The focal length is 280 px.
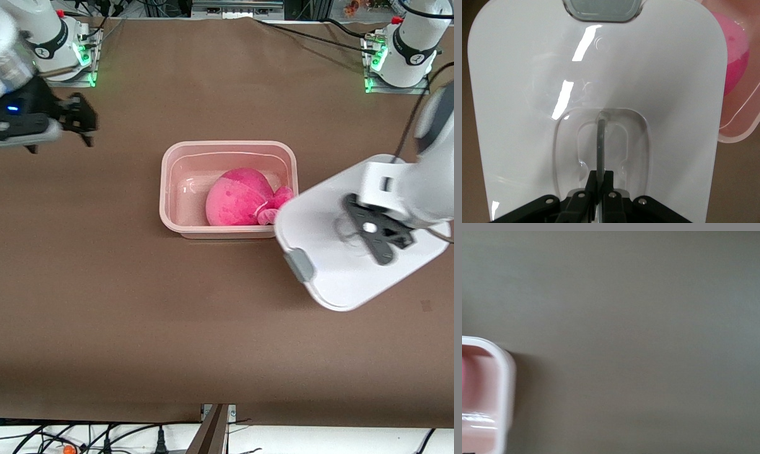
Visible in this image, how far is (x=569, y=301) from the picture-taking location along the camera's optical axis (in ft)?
1.911

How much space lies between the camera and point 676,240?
596 millimetres

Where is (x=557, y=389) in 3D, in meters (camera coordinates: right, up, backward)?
(-0.114, -0.101, -0.582)

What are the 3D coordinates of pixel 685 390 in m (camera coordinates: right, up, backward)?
(0.155, -0.103, -0.601)

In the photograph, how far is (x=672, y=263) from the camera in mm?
596

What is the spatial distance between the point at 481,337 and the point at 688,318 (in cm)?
43.4

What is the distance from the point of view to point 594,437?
0.589m

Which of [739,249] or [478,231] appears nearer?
[478,231]

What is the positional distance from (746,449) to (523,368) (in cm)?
50.5

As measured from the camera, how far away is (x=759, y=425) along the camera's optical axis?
0.612m

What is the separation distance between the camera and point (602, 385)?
1.932ft

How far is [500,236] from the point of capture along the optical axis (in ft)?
1.874

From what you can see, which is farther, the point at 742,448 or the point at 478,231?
the point at 742,448

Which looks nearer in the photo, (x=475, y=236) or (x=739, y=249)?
(x=475, y=236)

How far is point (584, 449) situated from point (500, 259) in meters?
0.442

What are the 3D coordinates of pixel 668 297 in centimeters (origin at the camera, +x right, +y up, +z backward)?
(11.7, 9.2, -59.6)

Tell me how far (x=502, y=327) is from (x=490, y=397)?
15.2 centimetres

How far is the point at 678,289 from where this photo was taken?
1.960 feet

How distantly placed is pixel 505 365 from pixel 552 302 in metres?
0.198

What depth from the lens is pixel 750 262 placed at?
607mm

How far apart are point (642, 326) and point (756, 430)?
32.9 centimetres
